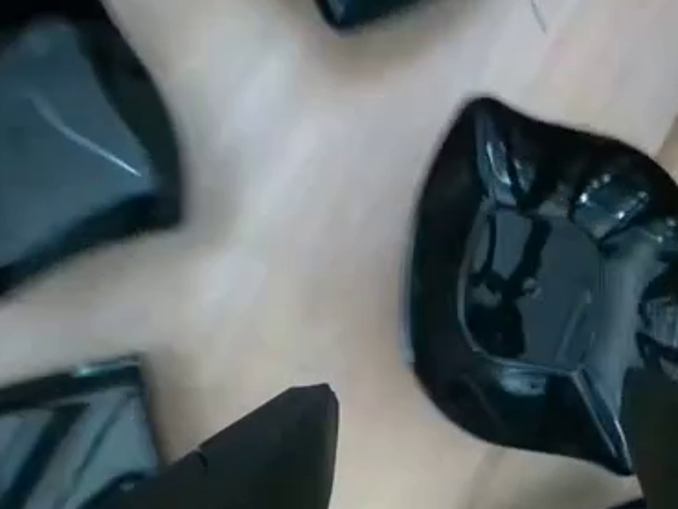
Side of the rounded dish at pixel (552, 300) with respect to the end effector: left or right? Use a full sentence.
Relative to the gripper, the rounded dish at pixel (552, 300) is on the right.
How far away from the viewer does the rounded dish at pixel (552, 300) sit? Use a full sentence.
The scene depth at the rounded dish at pixel (552, 300) is 15.4 cm.
